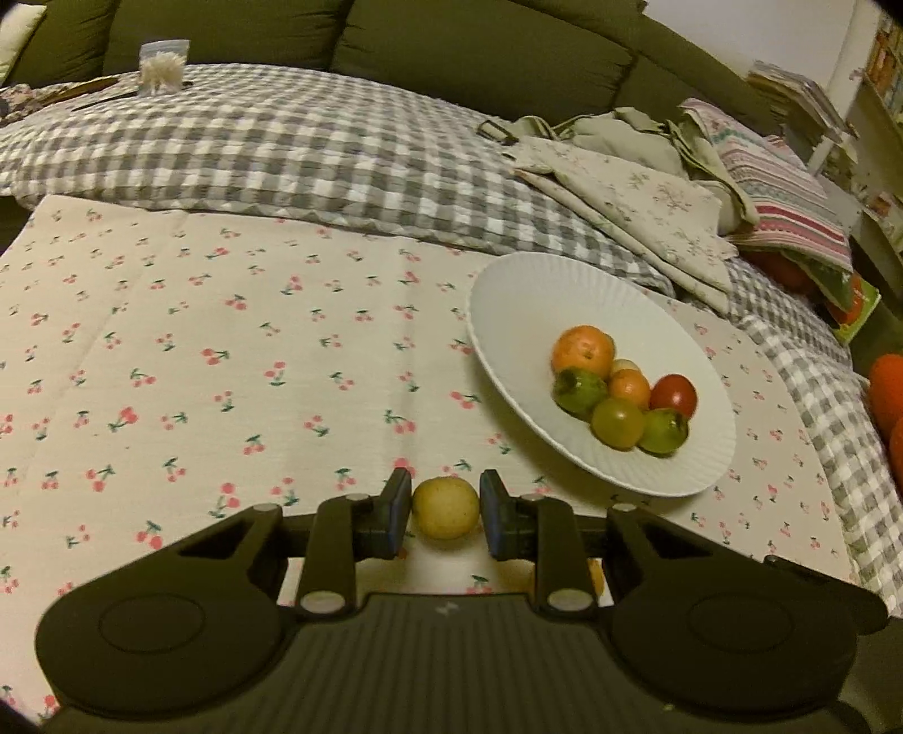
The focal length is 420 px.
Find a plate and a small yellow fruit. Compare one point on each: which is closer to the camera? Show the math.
Plate: pixel (524, 305), depth ≈ 29.3 cm
Small yellow fruit: pixel (445, 506), depth ≈ 14.2 cm
Depths: 14.2 < 29.3
Closer: small yellow fruit
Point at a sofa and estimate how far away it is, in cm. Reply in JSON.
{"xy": [480, 51], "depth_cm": 63.1}
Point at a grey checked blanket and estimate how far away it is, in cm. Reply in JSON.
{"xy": [281, 152], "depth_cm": 31.4}
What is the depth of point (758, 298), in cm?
47.4
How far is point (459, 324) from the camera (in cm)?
29.6
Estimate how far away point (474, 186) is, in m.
0.370
